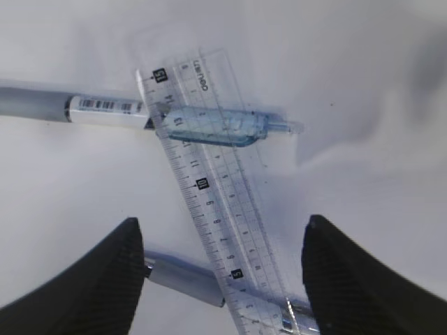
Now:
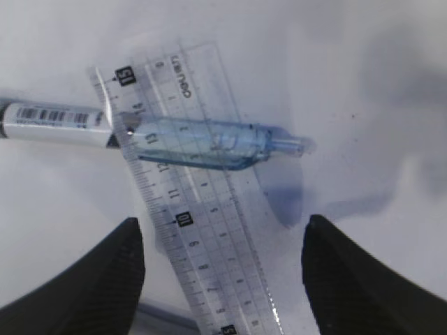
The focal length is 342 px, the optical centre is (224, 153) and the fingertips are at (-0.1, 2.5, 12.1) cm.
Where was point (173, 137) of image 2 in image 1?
[194, 121]
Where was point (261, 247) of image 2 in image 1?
[262, 206]
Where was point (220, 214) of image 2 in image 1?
[230, 179]
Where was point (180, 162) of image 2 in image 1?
[199, 140]
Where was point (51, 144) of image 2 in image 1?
[101, 128]
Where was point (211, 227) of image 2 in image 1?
[223, 189]
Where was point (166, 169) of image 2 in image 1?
[189, 145]
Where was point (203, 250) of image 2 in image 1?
[217, 208]
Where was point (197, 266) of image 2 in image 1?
[212, 220]
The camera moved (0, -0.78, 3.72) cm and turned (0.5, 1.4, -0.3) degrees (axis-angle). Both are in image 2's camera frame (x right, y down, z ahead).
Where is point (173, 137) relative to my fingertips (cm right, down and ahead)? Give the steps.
Same point in image 1: (194, 121)
Lens distortion: small
Without the rotation = (194, 121) rotated by (-0.5, -1.4, 0.3) degrees = (186, 124)
Disparity in x = 186 - 173 = 13 px
Pixels from centre = 186 - 224 = -38 px
Depth = (focal length * move right - pixels from centre * move ahead) / disparity = (342 * 0 - (-38) * 3.72) / 13 = (0 - (-141.36)) / 13 = 141.36 / 13 = 10.9 cm
Right of the camera = (x - centre x) * depth / focal length = (173 - 224) * 10.9 / 342 = -1.6 cm
Down from the camera = (y - centre y) * depth / focal length = (137 - 153) * 10.9 / 342 = -0.5 cm
Offset = (right, down, depth) - fingertips = (-1.6, -0.5, 10.9) - (-0.1, 2.5, 12.1) = (-1.5, -3.0, -1.2) cm
Would closing now pinch that exact spot? no
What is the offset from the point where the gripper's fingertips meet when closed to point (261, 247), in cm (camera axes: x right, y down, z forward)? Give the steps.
Same point in image 1: (262, 206)
Lens distortion: small
Without the rotation = (262, 206) rotated by (-0.5, -1.4, 0.3) degrees = (253, 209)
Disparity in y = 209 - 247 = -38 px
Pixels from centre = 209 - 153 = 56 px
Depth = (focal length * move down - pixels from centre * move ahead) / disparity = (342 * (-0.78) - 56 * 3.72) / (-38) = (-266.76 - 208.32) / (-38) = -475.08 / (-38) = 12.5 cm
Right of the camera = (x - centre x) * depth / focal length = (261 - 224) * 12.5 / 342 = 1.4 cm
Down from the camera = (y - centre y) * depth / focal length = (247 - 153) * 12.5 / 342 = 3.4 cm
Offset = (right, down, depth) - fingertips = (1.4, 3.4, 12.5) - (-0.1, 2.5, 12.1) = (1.5, 0.9, 0.4) cm
Would closing now pinch that exact spot? yes
